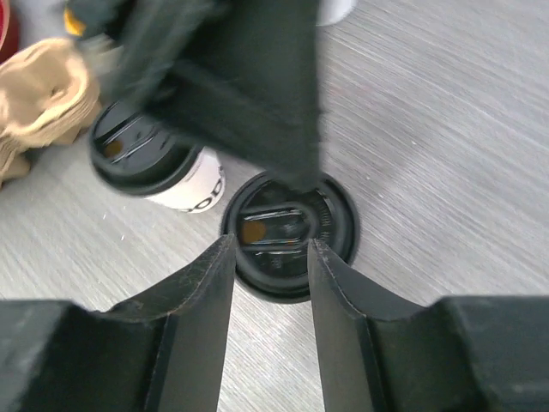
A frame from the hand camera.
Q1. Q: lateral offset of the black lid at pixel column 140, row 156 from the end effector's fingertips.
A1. 9.2 cm to the left.

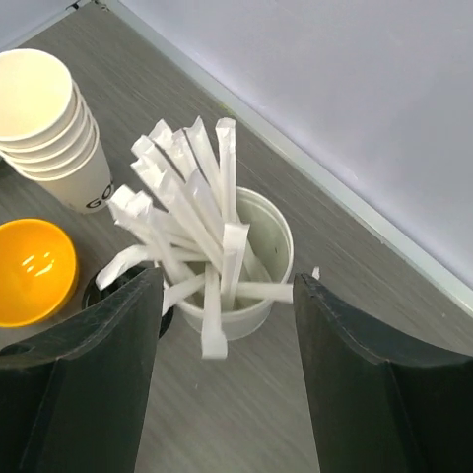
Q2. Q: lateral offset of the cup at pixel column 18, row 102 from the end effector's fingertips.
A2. 17.7 cm to the left.

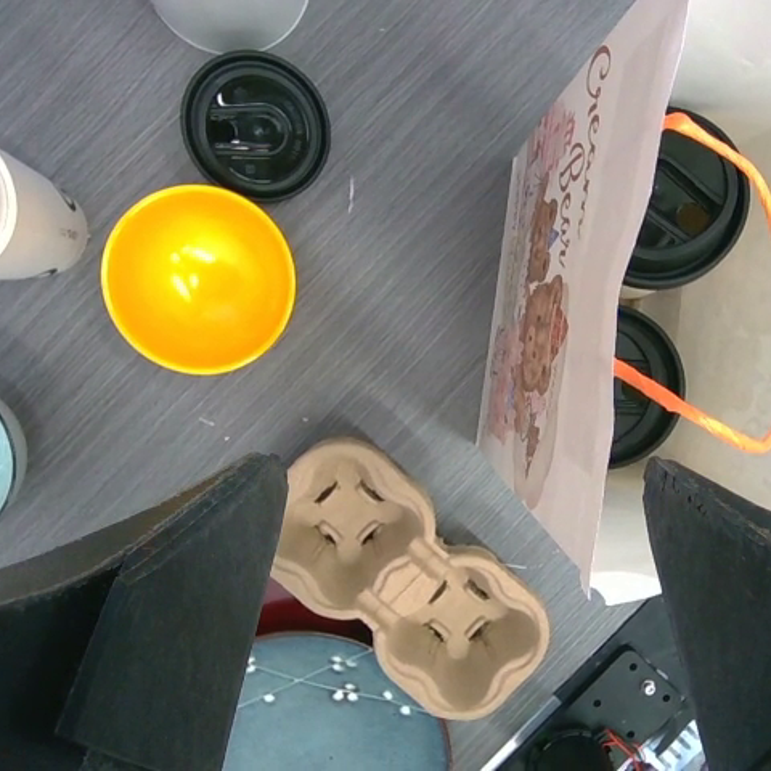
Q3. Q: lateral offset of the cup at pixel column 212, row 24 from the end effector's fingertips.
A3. 15.2 cm to the left.

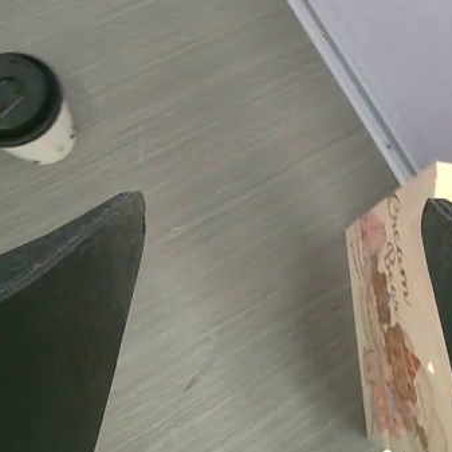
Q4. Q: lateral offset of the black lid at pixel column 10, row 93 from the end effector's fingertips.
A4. 24.1 cm to the left.

